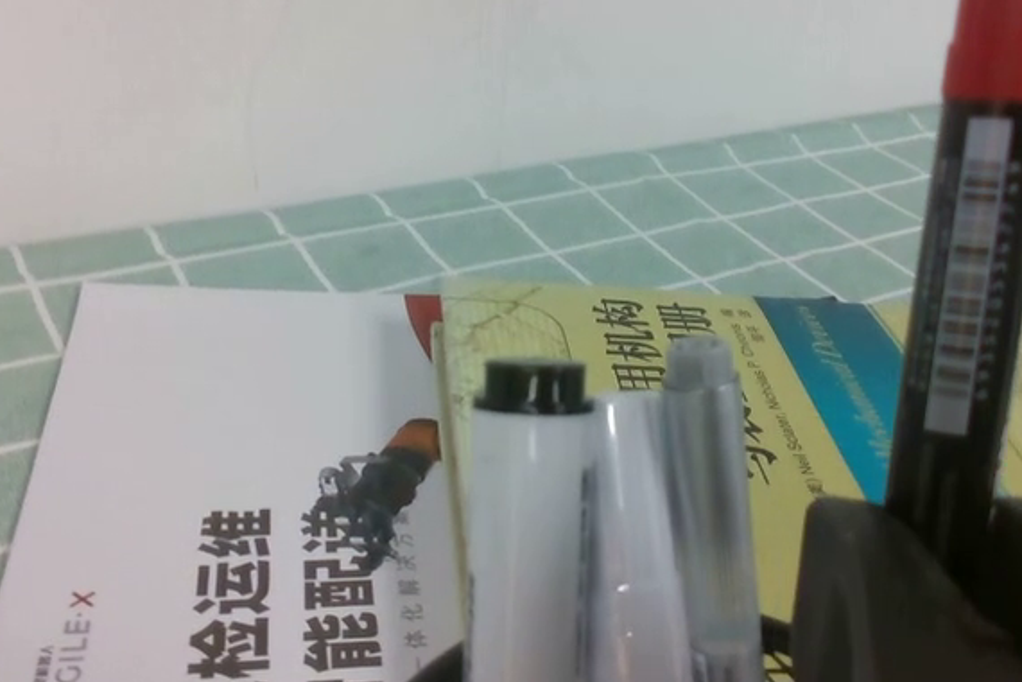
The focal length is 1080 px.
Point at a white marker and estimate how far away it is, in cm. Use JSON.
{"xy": [533, 410], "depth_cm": 12.7}
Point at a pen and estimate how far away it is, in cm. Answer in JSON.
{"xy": [1008, 51], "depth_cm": 10.0}
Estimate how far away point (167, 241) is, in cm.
39.6
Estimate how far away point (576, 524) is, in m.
0.127
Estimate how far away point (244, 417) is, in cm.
32.4
